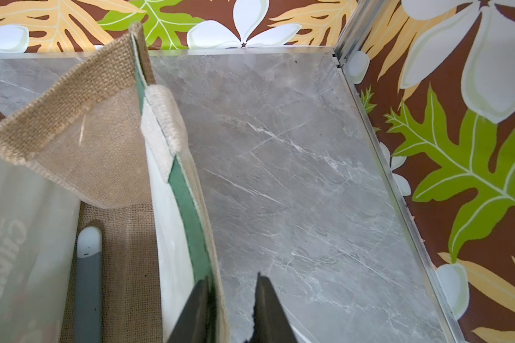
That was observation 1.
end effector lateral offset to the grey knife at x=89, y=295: Left: 0.15 m
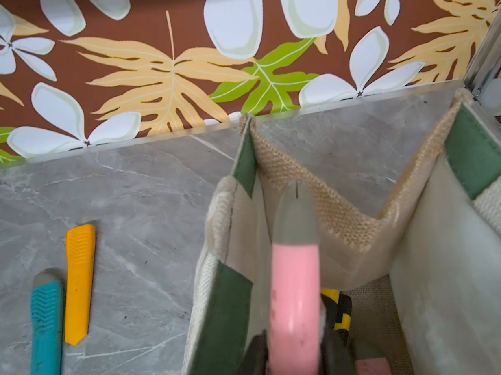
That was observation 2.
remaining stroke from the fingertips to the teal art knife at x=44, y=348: 0.13 m
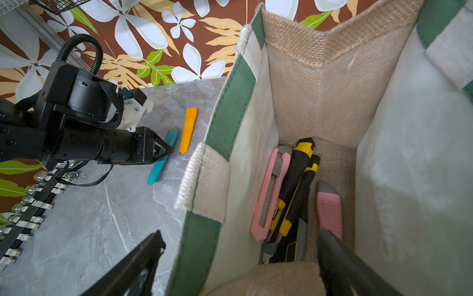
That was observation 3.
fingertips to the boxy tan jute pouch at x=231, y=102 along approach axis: 0.08 m
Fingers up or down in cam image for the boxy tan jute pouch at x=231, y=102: Up
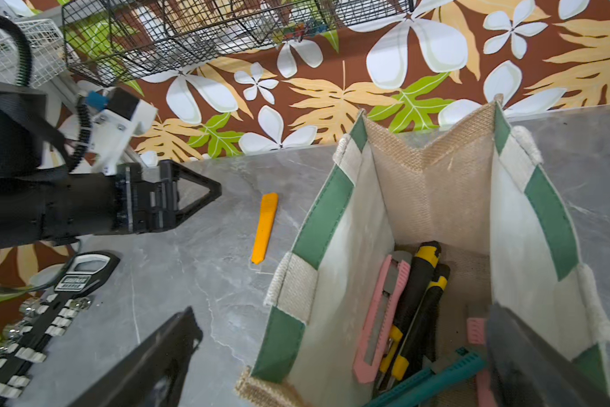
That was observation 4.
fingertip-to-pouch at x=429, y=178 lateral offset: Right: 0.09 m
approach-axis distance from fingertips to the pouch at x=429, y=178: 0.19 m
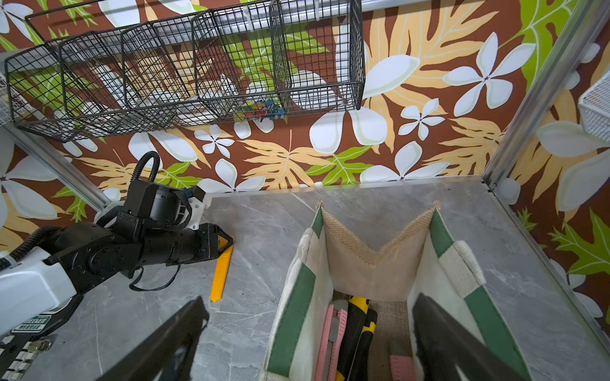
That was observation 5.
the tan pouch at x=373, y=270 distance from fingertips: 0.17 m
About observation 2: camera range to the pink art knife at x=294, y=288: 0.07 m
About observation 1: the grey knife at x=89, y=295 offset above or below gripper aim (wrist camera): Down: 0.16 m
